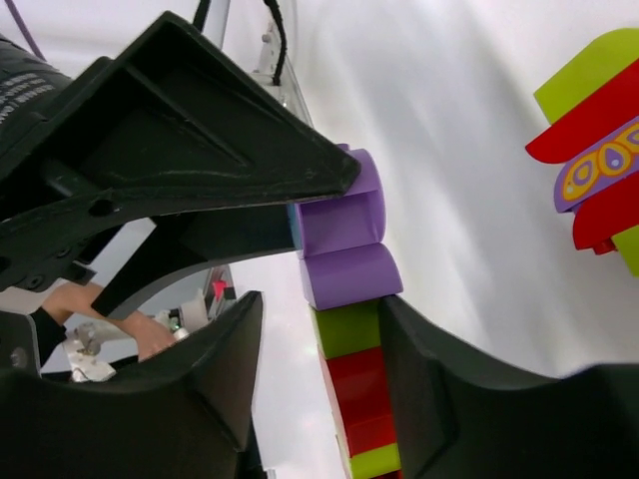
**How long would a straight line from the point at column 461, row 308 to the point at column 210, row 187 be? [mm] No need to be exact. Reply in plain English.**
It comes to 218 mm.

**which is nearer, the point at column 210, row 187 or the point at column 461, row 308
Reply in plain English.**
It's the point at column 210, row 187.

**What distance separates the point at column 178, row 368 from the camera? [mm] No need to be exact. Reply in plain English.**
78 mm.

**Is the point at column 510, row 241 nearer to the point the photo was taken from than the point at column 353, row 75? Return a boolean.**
True

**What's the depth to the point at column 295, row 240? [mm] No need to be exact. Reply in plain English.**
The camera is 165 mm from the point at column 295, row 240.

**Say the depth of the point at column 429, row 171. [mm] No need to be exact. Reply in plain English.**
Estimated at 299 mm.

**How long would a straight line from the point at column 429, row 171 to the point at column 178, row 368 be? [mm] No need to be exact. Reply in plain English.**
Around 258 mm.

